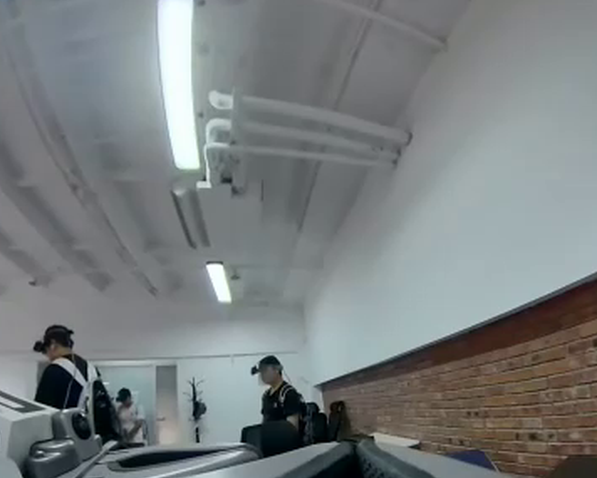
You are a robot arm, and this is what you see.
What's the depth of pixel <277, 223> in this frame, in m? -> 3.540
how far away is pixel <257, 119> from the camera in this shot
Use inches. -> 86.1
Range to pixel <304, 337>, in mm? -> 5026
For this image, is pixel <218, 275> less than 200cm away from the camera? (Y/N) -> N.
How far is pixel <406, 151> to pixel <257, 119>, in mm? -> 1220
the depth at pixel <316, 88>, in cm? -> 212.8
